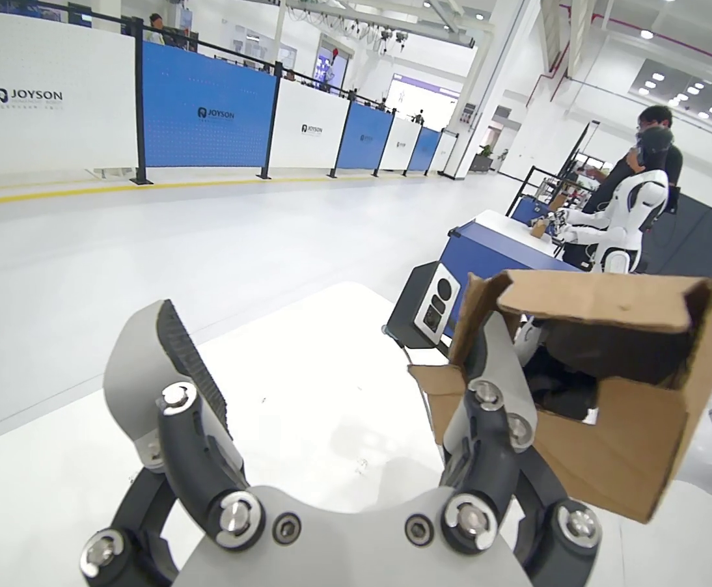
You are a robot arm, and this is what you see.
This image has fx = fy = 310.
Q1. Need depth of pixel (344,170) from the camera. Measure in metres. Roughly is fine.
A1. That's 5.30 m.

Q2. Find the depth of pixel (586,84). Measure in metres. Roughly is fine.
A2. Its depth is about 6.40 m.

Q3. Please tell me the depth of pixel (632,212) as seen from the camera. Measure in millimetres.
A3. Roughly 1814 mm.

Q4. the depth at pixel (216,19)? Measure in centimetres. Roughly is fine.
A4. The depth is 532 cm.

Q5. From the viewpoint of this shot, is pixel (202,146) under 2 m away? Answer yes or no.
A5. no

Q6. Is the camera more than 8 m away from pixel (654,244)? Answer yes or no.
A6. no

